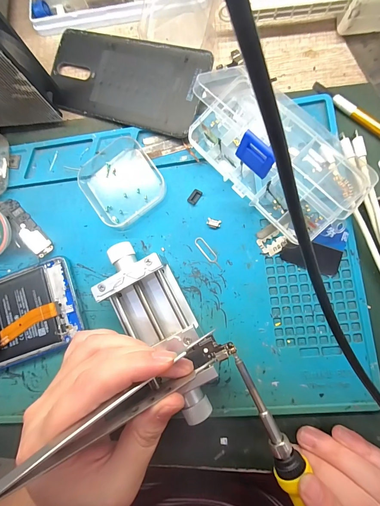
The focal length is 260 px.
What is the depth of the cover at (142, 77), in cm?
23.4
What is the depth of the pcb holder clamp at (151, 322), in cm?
19.8
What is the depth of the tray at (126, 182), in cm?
22.8
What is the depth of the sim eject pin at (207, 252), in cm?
21.6
